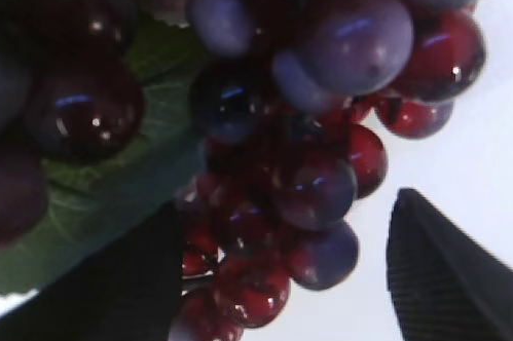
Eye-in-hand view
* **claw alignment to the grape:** Right: 0.003 meters, then up: 0.036 meters.
